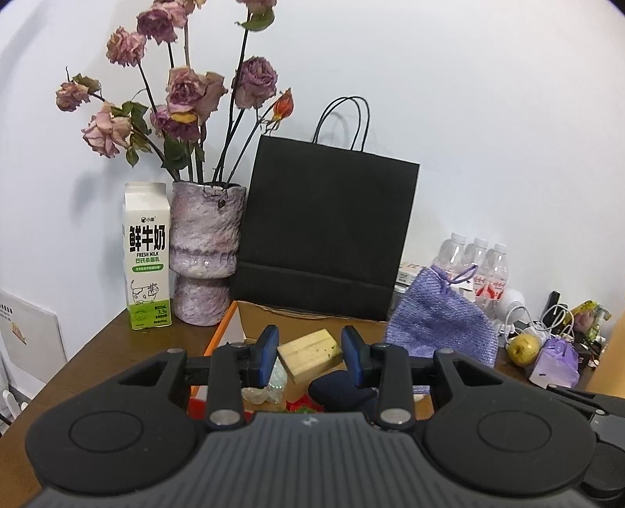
Operator: Perspective aside, which is smaller, the milk carton at (146,205) or the pale yellow block at (307,357)?
Robot: pale yellow block
Operator: Across the image, toward the black paper bag at (324,226), which way does the milk carton at (146,205) need to go? Left or right?
Robot: right
Operator: Looking at this image, is the milk carton at (146,205) placed to the right or the left of the pale yellow block at (307,357)?
Robot: left
Operator: vertically in the picture, does the milk carton at (146,205) go down or up to reach the pale yellow block at (307,357)?
Robot: down
Operator: Relative to the black paper bag at (324,226), is the pale yellow block at (307,357) closer to or farther from the camera?
Robot: closer
Operator: Going by the picture alone, is the pale yellow block at (307,357) up or down from the black paper bag at (324,226)? One word.
Robot: down
Operator: Is the black paper bag at (324,226) more than 30 centimeters wide? (Y/N)
Robot: N
